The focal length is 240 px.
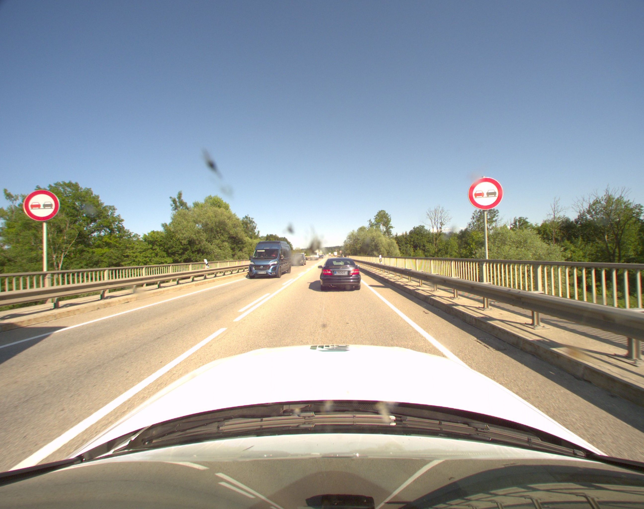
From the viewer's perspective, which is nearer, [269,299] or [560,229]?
[269,299]

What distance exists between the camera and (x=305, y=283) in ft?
41.9

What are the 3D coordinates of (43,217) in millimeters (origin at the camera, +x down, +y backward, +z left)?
(-1113, -7569, 8887)

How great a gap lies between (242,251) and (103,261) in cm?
2683

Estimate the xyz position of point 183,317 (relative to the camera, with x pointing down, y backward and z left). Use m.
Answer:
(1.61, -6.10, 3.61)

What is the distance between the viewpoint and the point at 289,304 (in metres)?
7.39

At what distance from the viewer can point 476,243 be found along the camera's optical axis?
93.7 feet

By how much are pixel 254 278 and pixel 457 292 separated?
41.3 feet

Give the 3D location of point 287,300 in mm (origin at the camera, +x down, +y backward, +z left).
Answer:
(1572, -8157, 1332)

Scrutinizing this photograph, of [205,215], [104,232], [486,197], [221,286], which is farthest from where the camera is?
[104,232]

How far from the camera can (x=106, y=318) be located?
6216 millimetres

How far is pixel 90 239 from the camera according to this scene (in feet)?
156

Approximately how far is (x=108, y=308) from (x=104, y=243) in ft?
191

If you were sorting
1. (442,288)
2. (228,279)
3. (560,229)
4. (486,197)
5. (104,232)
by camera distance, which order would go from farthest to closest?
(560,229) > (104,232) > (228,279) > (442,288) > (486,197)

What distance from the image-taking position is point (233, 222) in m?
44.1

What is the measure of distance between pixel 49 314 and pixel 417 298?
1023cm

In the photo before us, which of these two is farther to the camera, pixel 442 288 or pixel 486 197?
pixel 442 288

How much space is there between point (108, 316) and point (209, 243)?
37.4 meters

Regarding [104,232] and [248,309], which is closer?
[248,309]

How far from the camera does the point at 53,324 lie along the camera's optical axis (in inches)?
224

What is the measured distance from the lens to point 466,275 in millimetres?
8279

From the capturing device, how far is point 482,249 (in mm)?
25841

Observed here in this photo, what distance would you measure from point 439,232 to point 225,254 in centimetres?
6678
